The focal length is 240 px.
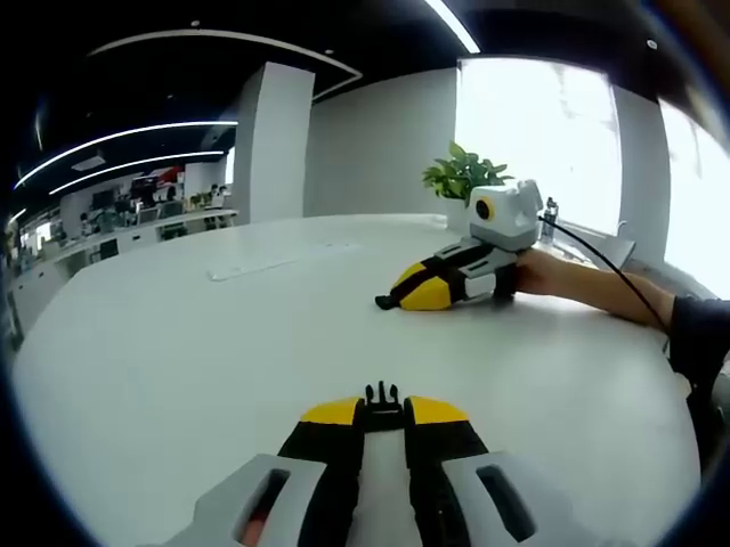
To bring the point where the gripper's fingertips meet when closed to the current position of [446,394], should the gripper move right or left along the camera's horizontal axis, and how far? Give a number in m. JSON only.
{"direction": "right", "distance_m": 0.047}

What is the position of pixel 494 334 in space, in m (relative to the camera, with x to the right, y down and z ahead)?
(0.111, 0.045, 0.205)

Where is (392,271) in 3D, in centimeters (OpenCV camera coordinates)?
(2.5, -2.2, 36.0)

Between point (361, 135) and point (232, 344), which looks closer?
point (232, 344)

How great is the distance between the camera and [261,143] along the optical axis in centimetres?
203.0

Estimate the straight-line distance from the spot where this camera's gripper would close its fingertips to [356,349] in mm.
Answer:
56

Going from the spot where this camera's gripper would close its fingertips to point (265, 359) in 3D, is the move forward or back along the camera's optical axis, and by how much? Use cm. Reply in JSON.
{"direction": "forward", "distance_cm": 3.2}

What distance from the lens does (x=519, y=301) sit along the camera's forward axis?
0.920 feet

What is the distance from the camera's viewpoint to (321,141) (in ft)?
9.72

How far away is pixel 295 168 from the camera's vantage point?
8.039ft

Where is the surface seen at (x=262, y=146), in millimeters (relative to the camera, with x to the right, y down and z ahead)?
(-1210, -1495, 2058)

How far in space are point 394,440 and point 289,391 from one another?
0.07m

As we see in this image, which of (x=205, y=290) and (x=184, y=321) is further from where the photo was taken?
(x=205, y=290)

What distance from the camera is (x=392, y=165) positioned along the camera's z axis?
2.43 meters

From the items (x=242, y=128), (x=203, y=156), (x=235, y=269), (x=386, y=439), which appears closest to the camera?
(x=386, y=439)

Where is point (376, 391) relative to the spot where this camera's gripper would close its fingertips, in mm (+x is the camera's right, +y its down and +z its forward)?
(3, 14, 15)

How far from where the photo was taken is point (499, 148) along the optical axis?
1.76 m

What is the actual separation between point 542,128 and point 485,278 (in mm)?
2302

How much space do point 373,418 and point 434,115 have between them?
2.67 meters

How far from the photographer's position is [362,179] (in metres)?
2.73

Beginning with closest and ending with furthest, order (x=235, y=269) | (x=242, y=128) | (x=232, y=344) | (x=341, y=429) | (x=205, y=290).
(x=341, y=429)
(x=232, y=344)
(x=205, y=290)
(x=235, y=269)
(x=242, y=128)

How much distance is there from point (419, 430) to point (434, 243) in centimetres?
56.5

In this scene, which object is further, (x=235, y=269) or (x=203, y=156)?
(x=203, y=156)

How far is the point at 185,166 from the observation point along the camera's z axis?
3927 mm

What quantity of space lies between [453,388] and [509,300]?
0.19 metres

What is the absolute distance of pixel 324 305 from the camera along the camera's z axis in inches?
9.53

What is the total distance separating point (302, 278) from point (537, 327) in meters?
0.29
